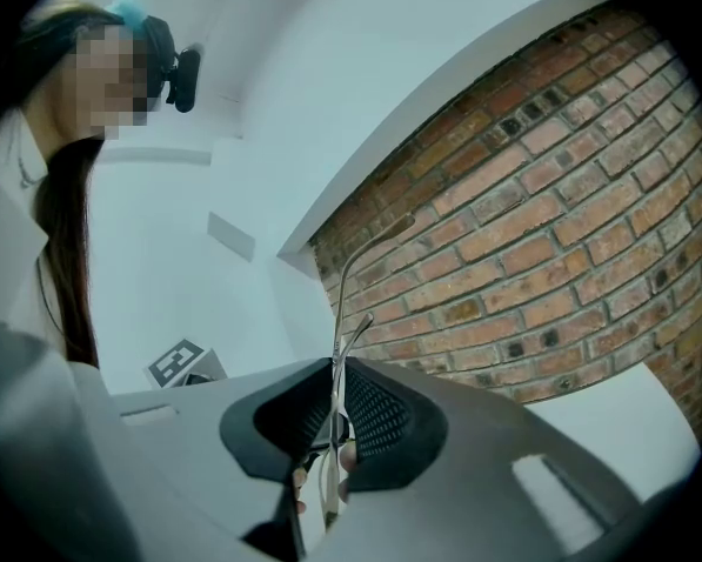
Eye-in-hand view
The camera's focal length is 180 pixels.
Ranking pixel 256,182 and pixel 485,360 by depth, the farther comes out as pixel 256,182.
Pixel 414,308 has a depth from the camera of 17.5 inches.
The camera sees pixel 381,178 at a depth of 17.9 inches.
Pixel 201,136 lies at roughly 25.8 inches from the camera.
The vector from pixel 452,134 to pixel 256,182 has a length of 28.9 inches.
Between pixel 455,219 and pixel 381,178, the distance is 9.3 inches.
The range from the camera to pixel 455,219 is 13.7 inches.
